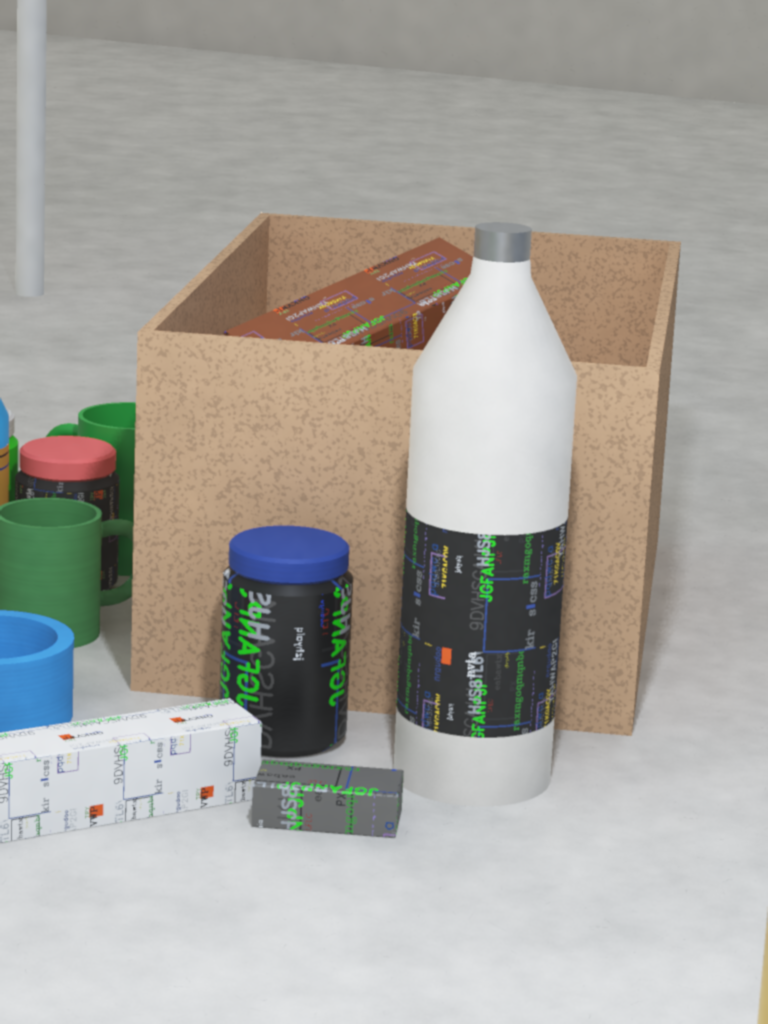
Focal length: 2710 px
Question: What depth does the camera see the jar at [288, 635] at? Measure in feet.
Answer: 4.9 feet

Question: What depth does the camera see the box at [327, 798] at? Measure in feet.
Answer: 4.7 feet

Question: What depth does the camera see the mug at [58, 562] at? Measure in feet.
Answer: 5.5 feet

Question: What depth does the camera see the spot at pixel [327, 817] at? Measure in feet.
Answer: 4.7 feet

